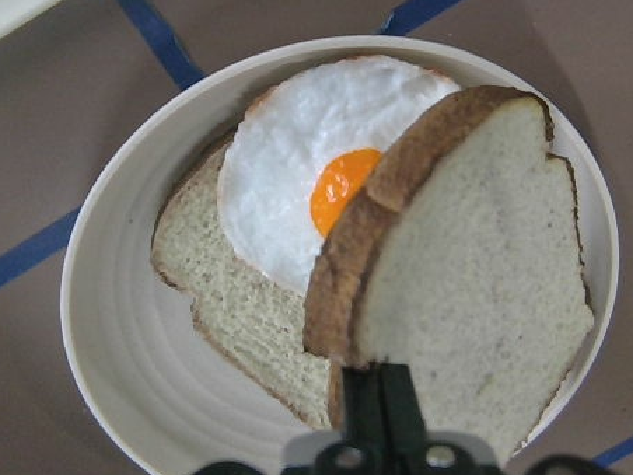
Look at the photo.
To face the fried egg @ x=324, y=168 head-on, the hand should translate 13 millimeters left and 52 millimeters up.
